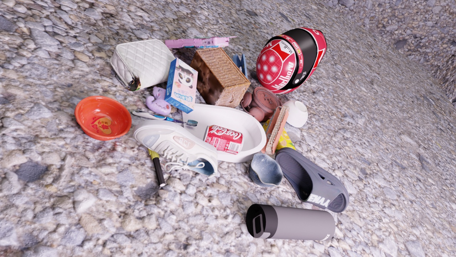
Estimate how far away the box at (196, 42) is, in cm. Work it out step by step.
Opposite edges: (164, 43), (228, 41)
Real size parallel to the image plane ≈ 22.3 cm
Size in pixels = √((228 - 164)² + (43 - 41)²) = 64 px
Focal length ≈ 330 px
Distance = focal length × real size / size in pixels = 330 × 22.3 / 64 = 115.0 cm
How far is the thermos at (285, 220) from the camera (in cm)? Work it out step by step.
Opposite edges: (245, 219), (335, 227)
Real size parallel to the image plane ≈ 23.7 cm
Size in pixels = √((335 - 245)² + (227 - 219)²) = 90 px
Distance = focal length × real size / size in pixels = 330 × 23.7 / 90 = 86.9 cm
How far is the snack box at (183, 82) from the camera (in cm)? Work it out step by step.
Opposite edges: (185, 63), (178, 108)
Real size parallel to the image plane ≈ 13.7 cm
Size in pixels = √((185 - 178)² + (108 - 63)²) = 46 px
Distance = focal length × real size / size in pixels = 330 × 13.7 / 46 = 98.3 cm
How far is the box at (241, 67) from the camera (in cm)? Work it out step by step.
Opposite edges: (243, 53), (246, 78)
Real size parallel to the image plane ≈ 9.5 cm
Size in pixels = √((246 - 243)² + (78 - 53)²) = 25 px
Distance = focal length × real size / size in pixels = 330 × 9.5 / 25 = 125.4 cm
